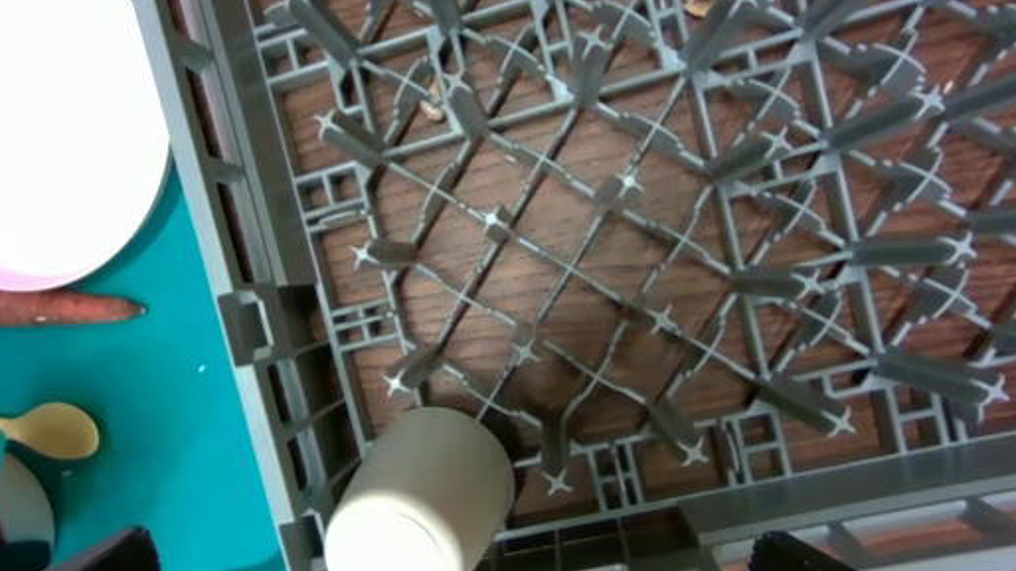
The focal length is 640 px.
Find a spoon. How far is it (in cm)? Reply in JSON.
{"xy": [54, 429], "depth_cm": 36.8}
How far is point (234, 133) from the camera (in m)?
0.282
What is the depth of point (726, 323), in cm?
31.2
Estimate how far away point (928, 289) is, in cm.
28.3
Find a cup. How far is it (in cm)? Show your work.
Position in the image: (427, 500)
Edge pixels: (354, 477), (482, 555)
Apparent size = √((482 - 354)² + (555 - 477)²) = 150 px
True size ≈ 6.1 cm
Distance from the camera = focal length × true size / apparent size = 640 × 6.1 / 150 = 26.0 cm
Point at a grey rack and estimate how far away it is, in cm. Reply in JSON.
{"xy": [805, 216], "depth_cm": 28.9}
